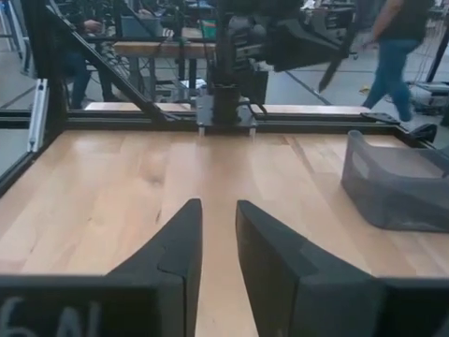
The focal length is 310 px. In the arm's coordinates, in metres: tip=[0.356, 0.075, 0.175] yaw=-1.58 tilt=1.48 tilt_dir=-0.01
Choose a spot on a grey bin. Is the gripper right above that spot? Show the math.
Grey bin: pixel (417, 188)
Where the gripper would land: below the picture
Gap right in the picture ≈ 0.253 m
Gap up in the picture ≈ 0.214 m
Picture right, in the arm's axes = (cos(yaw), sin(yaw)) = (cos(-1.58), sin(-1.58)) = (-0.009, -1.000)
Picture up, in the arm's axes = (-sin(yaw), cos(yaw)) = (1.000, -0.009)
Move = gap right × picture right + gap up × picture up = 0.253 × (-0.009, -1.000) + 0.214 × (1.000, -0.009) = (0.212, -0.255) m
Goal = tip + move = (0.356, 0.075) + (0.212, -0.255) = (0.568, -0.180) m
Distance to move = √(0.212² + (-0.255)²) = 0.332 m
Lined up (within 0.02 m)? 0.332 ≥ 0.02, so no
